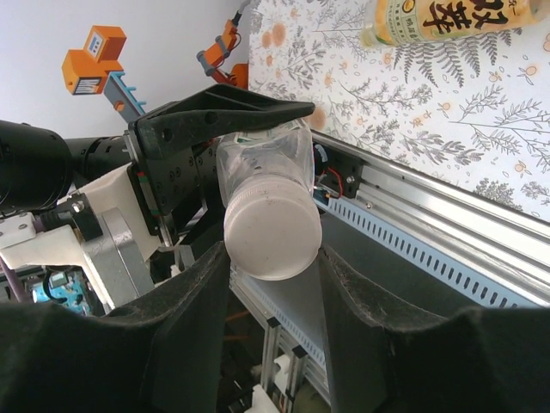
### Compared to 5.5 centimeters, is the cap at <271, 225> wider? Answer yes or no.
no

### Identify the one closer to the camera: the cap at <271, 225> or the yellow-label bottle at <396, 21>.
cap

